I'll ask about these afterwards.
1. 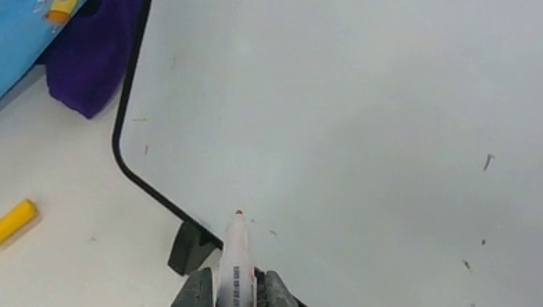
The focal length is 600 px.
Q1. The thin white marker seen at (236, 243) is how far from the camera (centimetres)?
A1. Estimated at 16.9cm.

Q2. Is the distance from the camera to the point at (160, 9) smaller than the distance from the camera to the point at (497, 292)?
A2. Nope.

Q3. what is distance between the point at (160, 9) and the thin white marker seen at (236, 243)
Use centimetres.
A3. Looks like 18.4cm.

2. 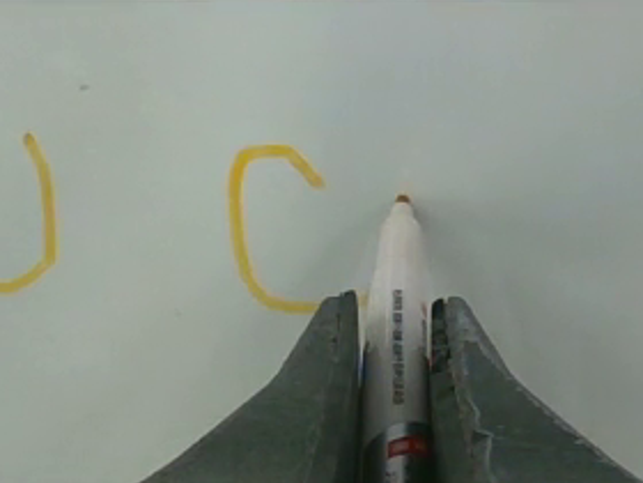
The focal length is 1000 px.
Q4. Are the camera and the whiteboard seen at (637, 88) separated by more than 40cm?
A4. Nope.

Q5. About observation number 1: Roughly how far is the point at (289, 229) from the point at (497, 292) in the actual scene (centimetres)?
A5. Approximately 10.5cm.

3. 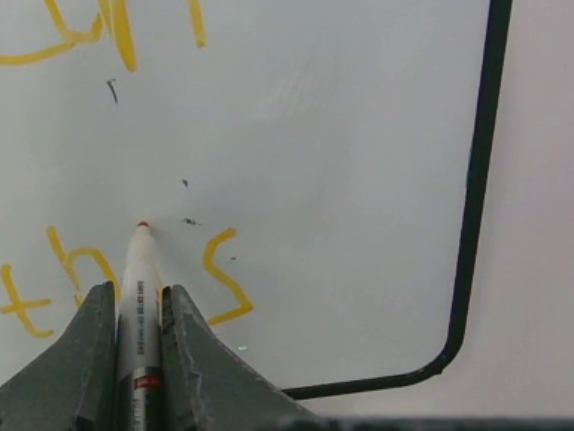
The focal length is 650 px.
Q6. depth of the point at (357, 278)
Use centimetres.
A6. I'd say 23.9cm.

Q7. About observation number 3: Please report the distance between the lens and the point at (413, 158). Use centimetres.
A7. I'd estimate 22.1cm.

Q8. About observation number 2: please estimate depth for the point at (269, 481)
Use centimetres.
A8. The depth is 8.2cm.

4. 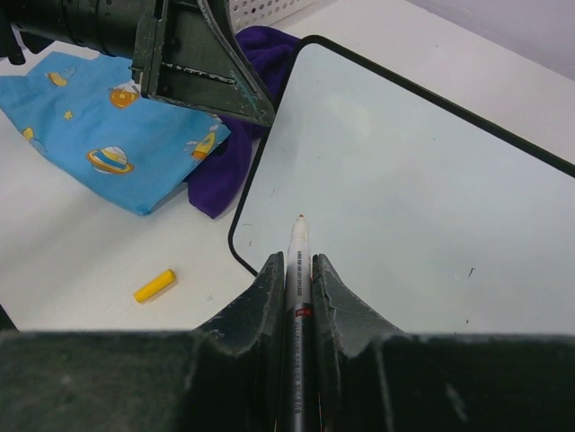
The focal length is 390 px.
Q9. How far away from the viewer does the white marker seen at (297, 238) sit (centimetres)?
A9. I'd estimate 16.9cm.

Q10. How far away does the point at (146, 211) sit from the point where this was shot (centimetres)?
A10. 41.4cm from the camera.

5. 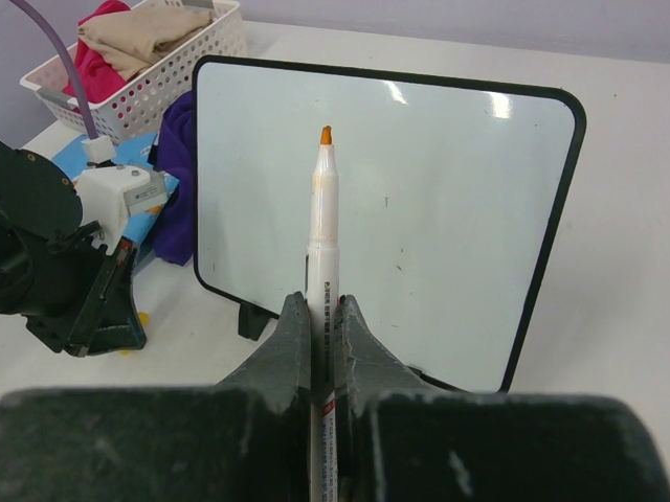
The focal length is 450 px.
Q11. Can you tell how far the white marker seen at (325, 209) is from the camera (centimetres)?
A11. The depth is 13.0cm.

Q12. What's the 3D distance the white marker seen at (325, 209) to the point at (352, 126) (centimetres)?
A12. Somewhere around 19.7cm.

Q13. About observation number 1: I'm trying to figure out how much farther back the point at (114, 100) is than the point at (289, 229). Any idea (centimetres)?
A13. Something like 10.6cm.

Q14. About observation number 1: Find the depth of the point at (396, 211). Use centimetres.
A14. 27.4cm from the camera.

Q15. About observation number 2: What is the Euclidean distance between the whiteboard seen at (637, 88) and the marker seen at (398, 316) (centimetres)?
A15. I'd say 7.8cm.

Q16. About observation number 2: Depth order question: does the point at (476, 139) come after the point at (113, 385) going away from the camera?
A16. Nope.

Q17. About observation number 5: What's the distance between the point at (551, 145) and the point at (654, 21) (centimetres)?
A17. I get 45.5cm.

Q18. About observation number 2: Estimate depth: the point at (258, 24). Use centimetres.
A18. 19.0cm.

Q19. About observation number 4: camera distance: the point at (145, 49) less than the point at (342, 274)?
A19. Yep.

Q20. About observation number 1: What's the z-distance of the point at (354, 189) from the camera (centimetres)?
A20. The point at (354, 189) sits about 28.3cm away.

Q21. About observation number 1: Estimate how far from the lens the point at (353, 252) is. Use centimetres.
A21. 29.3cm.

